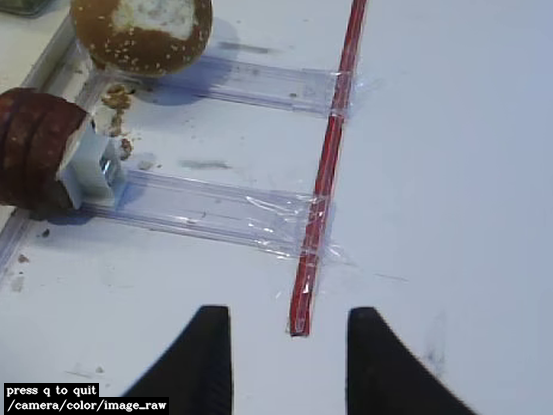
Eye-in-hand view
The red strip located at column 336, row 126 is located 10.9 inches from the end effector's fingertips.
